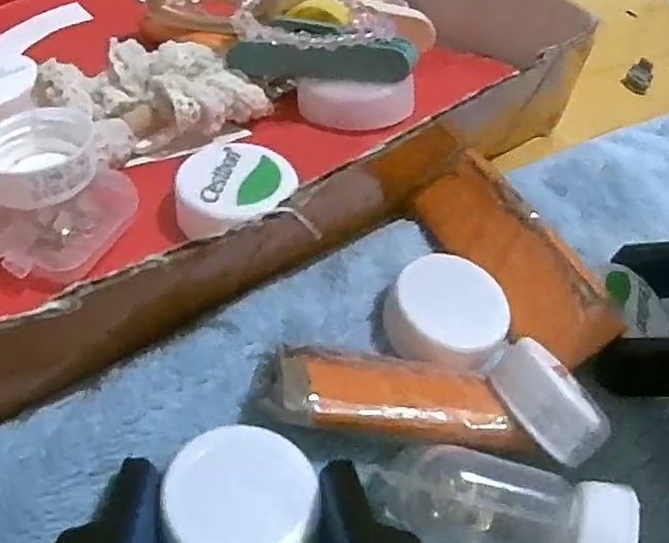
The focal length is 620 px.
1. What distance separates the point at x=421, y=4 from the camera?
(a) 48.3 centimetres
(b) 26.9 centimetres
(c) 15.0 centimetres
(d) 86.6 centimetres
(b) 26.9 centimetres
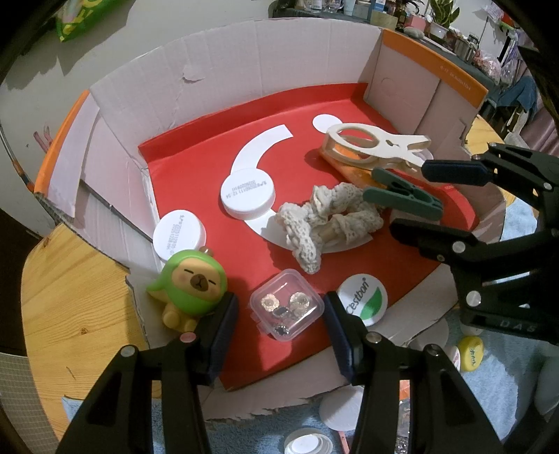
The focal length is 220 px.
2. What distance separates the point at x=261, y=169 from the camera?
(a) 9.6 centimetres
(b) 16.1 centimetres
(b) 16.1 centimetres
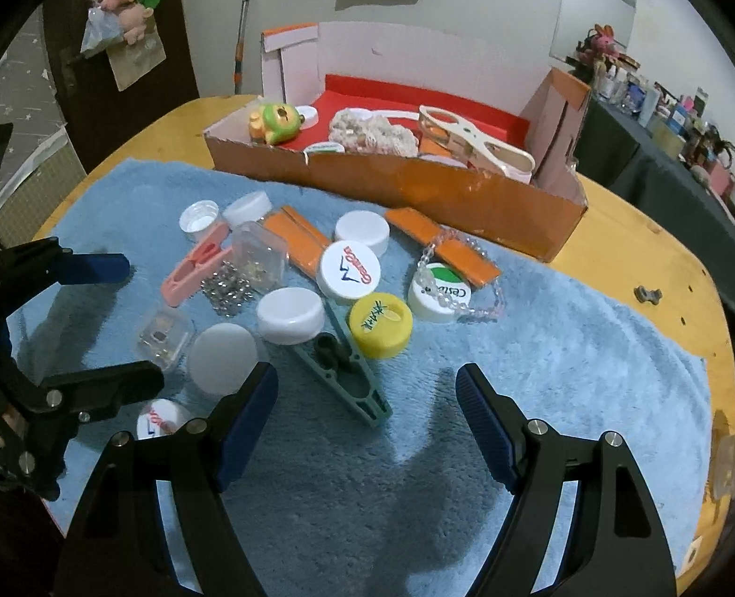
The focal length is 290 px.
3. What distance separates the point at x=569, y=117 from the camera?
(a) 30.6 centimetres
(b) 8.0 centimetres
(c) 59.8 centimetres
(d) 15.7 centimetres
(d) 15.7 centimetres
